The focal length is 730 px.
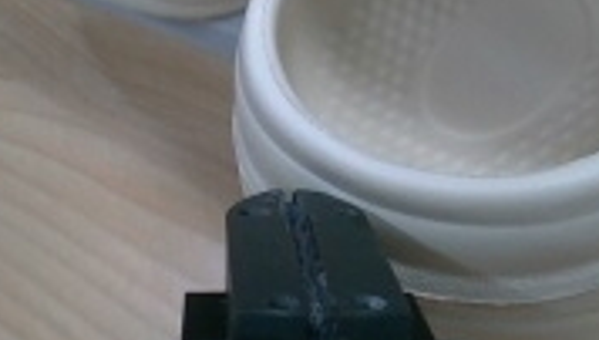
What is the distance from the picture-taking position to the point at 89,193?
0.188 m

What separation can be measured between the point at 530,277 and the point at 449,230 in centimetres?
1.3

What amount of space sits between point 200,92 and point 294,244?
0.115m

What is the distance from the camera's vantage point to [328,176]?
0.108m

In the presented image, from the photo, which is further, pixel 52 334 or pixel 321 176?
pixel 52 334

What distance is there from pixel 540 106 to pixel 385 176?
47 mm

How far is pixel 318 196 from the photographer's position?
10.5cm

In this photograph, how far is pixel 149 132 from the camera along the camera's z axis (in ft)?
0.640

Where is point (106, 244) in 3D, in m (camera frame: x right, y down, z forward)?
(-0.048, 0.018, 0.178)

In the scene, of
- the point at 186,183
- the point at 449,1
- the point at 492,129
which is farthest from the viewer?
the point at 186,183

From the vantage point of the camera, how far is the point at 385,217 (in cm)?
10.3

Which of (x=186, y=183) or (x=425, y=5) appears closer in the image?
(x=425, y=5)

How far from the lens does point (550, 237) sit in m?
0.096

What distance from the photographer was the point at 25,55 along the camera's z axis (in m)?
0.220

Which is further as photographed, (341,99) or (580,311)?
(341,99)

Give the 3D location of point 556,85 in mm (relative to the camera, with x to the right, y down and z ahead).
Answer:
(45, -15, 136)

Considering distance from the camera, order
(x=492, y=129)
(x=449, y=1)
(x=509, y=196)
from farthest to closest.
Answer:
(x=449, y=1)
(x=492, y=129)
(x=509, y=196)

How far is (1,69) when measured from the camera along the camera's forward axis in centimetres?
21.8

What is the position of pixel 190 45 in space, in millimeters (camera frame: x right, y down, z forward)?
(-32, -36, 210)

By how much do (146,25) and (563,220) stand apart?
0.502 ft

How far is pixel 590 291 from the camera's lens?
0.103m

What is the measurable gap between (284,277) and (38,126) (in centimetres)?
14.1
